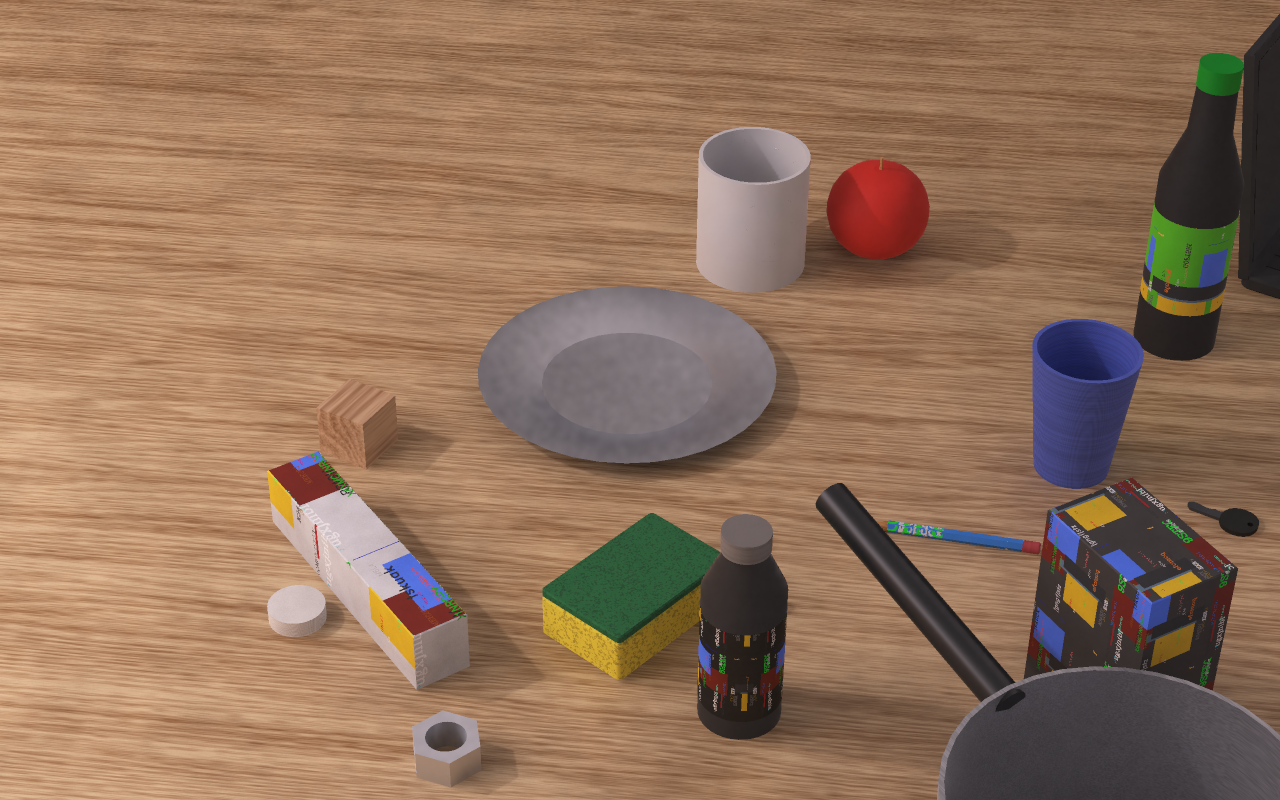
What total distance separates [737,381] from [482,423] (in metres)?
0.186

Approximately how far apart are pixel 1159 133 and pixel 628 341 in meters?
0.547

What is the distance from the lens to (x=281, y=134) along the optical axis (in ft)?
6.516

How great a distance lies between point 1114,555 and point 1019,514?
26.2cm

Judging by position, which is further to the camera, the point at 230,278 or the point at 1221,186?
the point at 230,278

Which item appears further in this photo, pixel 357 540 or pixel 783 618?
pixel 357 540

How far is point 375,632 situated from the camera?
1.480 m

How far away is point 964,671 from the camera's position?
130.7 centimetres

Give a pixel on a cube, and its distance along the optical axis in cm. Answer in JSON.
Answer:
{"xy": [357, 423], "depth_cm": 160.4}

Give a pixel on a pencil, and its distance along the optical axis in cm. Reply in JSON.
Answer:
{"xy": [961, 536], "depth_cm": 156.2}

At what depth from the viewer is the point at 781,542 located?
5.139ft

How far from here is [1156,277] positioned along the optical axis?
170.6cm

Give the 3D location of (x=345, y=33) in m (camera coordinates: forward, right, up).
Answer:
(2.129, -0.266, 0.331)

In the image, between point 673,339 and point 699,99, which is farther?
point 699,99

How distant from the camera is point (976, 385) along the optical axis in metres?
1.708

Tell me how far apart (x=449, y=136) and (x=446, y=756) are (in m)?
0.745

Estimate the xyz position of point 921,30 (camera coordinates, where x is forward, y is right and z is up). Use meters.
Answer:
(2.141, 0.256, 0.336)

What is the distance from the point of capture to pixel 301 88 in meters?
2.049

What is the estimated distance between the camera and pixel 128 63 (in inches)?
81.99
